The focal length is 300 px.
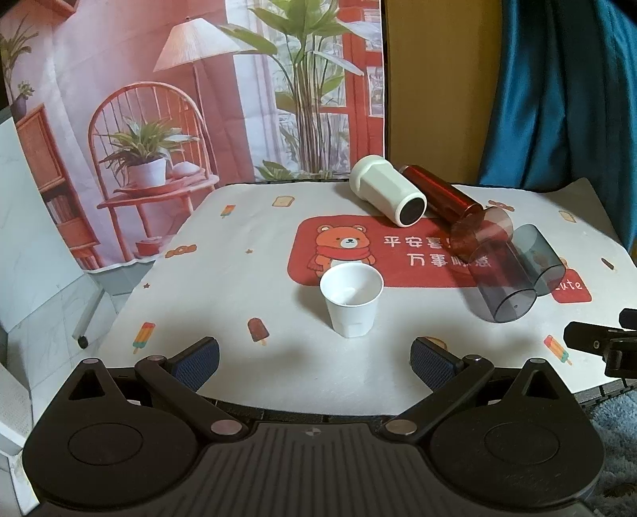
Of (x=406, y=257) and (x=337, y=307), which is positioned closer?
(x=337, y=307)

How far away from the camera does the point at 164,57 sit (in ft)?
1.811

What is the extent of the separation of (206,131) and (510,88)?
76.4 cm

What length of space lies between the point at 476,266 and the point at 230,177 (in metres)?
0.716

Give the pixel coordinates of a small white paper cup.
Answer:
(351, 300)

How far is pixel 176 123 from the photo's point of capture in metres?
0.688

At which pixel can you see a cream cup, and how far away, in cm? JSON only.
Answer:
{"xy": [386, 195], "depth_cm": 46.7}

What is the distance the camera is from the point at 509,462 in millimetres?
41

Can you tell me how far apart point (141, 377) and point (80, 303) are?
1.515m

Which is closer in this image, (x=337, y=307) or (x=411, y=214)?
(x=337, y=307)

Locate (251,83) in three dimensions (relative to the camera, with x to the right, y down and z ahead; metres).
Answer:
(-0.161, -0.481, 0.647)

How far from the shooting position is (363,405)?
271 millimetres

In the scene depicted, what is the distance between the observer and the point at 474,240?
1.234ft

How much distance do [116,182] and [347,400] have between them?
92.6 centimetres

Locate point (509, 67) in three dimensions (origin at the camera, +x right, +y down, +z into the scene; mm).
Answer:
(392, -408, 394)

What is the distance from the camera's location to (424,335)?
12.86 inches

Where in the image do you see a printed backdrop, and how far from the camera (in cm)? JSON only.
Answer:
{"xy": [159, 100], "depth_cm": 63.2}

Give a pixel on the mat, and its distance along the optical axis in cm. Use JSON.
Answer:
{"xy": [239, 278], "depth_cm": 42.4}

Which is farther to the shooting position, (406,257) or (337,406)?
(406,257)

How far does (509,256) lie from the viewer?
33.6 cm

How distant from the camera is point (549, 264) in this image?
31.1 cm
